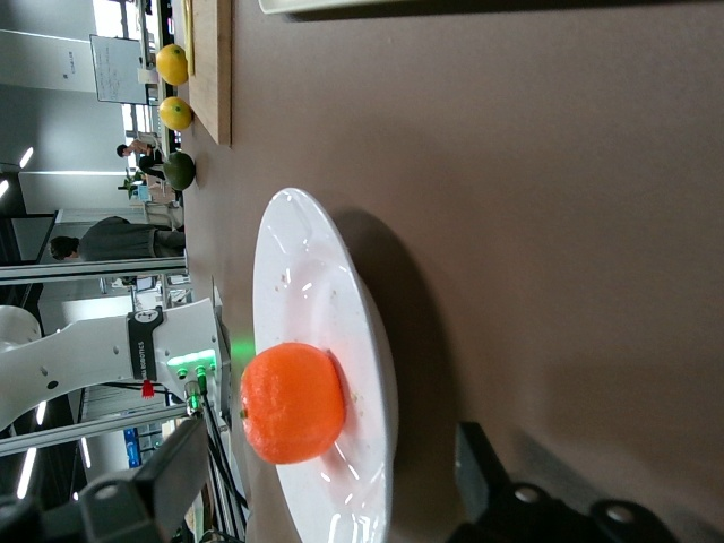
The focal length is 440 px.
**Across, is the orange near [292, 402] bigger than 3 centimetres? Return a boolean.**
true

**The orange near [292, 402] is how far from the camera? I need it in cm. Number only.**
25.2

